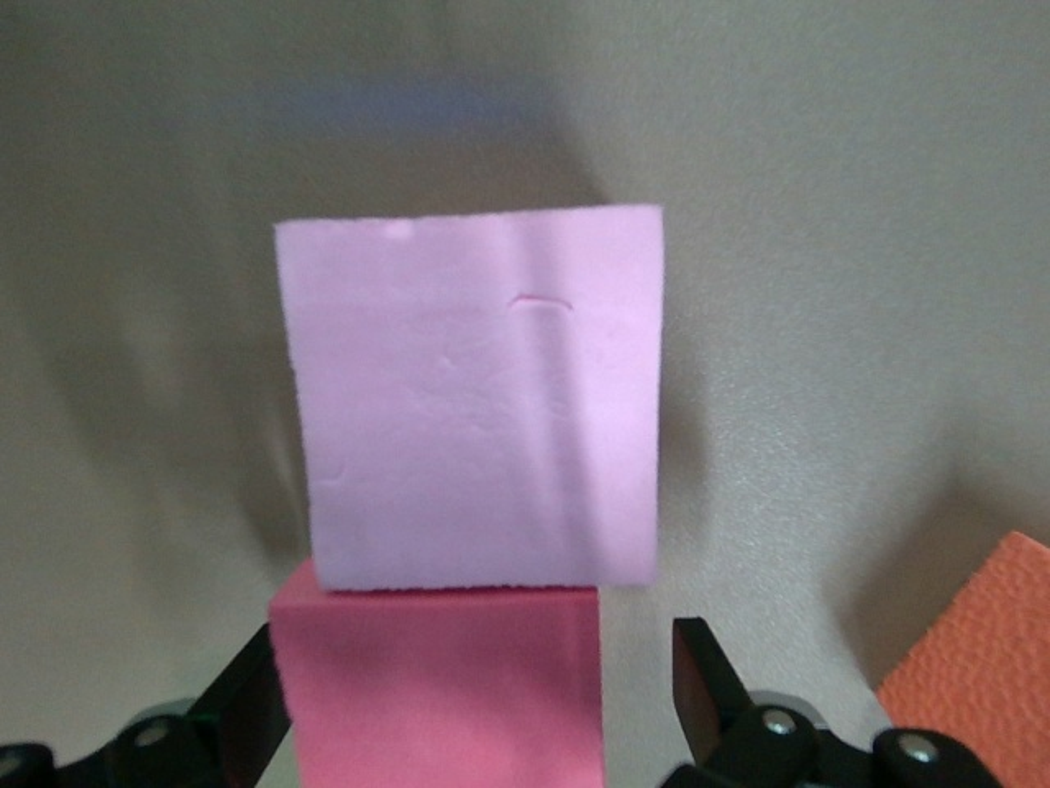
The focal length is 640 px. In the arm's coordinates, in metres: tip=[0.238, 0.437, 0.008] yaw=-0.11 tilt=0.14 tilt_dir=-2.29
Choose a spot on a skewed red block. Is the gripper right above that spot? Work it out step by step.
Skewed red block: at (468, 688)
Going straight down, the gripper lands at: (486, 627)
Error right in the image ~ 0.003 m
Error up in the image ~ 0.018 m (as if seen from straight overhead; perspective puts the point's pixel below the landing spot)
Image right, in the arm's axes = (cos(yaw), sin(yaw)) = (cos(-0.11), sin(-0.11)) = (0.994, -0.110)
Image up, in the arm's axes = (-sin(yaw), cos(yaw)) = (0.110, 0.994)
Move = error right * image right + error up * image up = 0.003 * (0.994, -0.110) + 0.018 * (0.110, 0.994) = (0.005, 0.018) m
New position = tip + move = (0.238, 0.437) + (0.005, 0.018) = (0.243, 0.455) m
Length of the move = sqrt(0.005**2 + 0.018**2) = 0.019 m
Lined up (within 0.02 m)? 0.019 < 0.02, so yes
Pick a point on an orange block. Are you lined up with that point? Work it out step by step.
Orange block: at (972, 682)
Going straight down, the gripper lands at: (486, 627)
Error right in the image ~ 0.116 m
Error up in the image ~ -0.005 m
Image right, in the arm's axes = (cos(yaw), sin(yaw)) = (cos(-0.11), sin(-0.11)) = (0.994, -0.110)
Image up, in the arm's axes = (-sin(yaw), cos(yaw)) = (0.110, 0.994)
Move = error right * image right + error up * image up = 0.116 * (0.994, -0.110) + (-0.005) * (0.110, 0.994) = (0.115, -0.018) m
New position = tip + move = (0.238, 0.437) + (0.115, -0.018) = (0.353, 0.419) m
Length of the move = sqrt(0.115**2 + (-0.018)**2) = 0.116 m
Lined up (within 0.02 m)? 0.116 >= 0.02, so no
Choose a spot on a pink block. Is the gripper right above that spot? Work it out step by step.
Pink block: at (476, 353)
Going straight down, the gripper lands at: (486, 627)
Error right in the image ~ 0.006 m
Error up in the image ~ 0.079 m
Image right, in the arm's axes = (cos(yaw), sin(yaw)) = (cos(-0.11), sin(-0.11)) = (0.994, -0.110)
Image up, in the arm's axes = (-sin(yaw), cos(yaw)) = (0.110, 0.994)
Move = error right * image right + error up * image up = 0.006 * (0.994, -0.110) + 0.079 * (0.110, 0.994) = (0.015, 0.078) m
New position = tip + move = (0.238, 0.437) + (0.015, 0.078) = (0.253, 0.515) m
Length of the move = sqrt(0.015**2 + 0.078**2) = 0.079 m
Lined up (within 0.02 m)? 0.079 >= 0.02, so no
